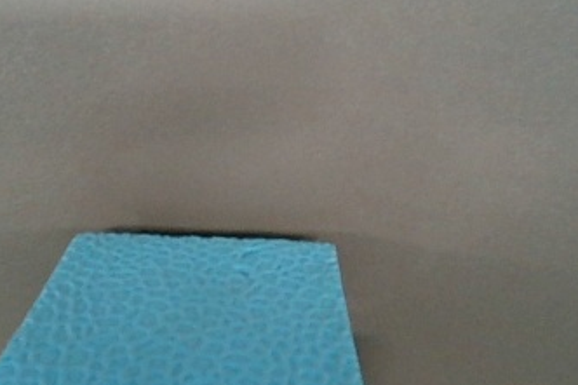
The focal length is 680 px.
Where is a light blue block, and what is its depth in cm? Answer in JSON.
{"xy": [171, 359], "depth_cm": 11.2}
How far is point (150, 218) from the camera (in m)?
0.159
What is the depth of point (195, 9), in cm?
14.1
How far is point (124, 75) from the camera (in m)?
0.147
